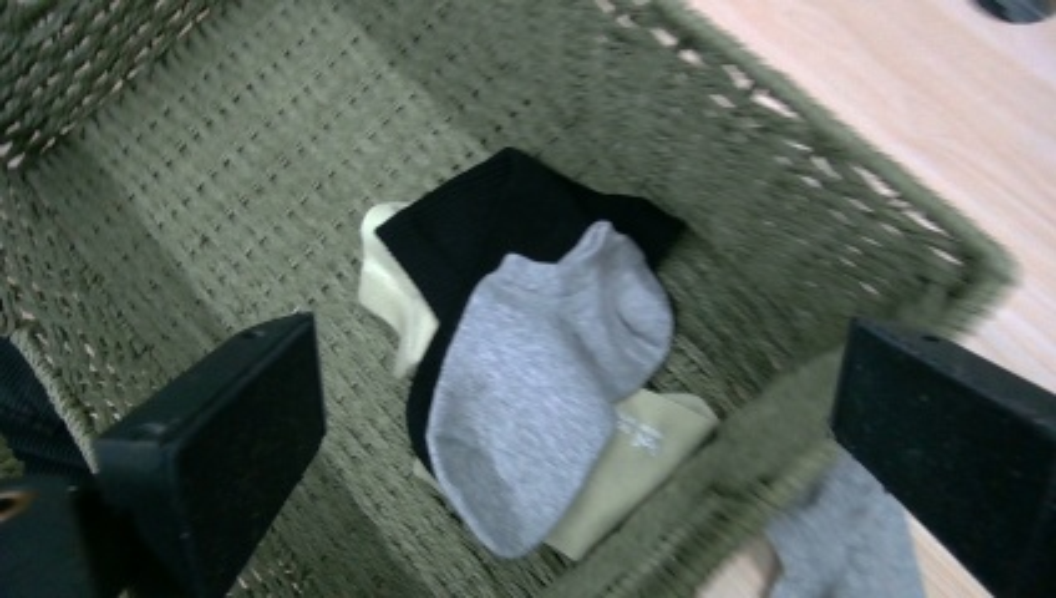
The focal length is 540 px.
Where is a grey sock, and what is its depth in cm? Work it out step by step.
Location: (559, 347)
Opposite edges: (454, 503), (625, 237)
Apparent size = √((625 - 454)² + (503 - 237)²) = 316 px
Real size ≈ 13.1 cm
Depth = focal length × real size / apparent size = 540 × 13.1 / 316 = 22.4 cm
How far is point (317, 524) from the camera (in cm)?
25.8
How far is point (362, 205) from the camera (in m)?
0.290
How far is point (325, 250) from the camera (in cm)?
28.7
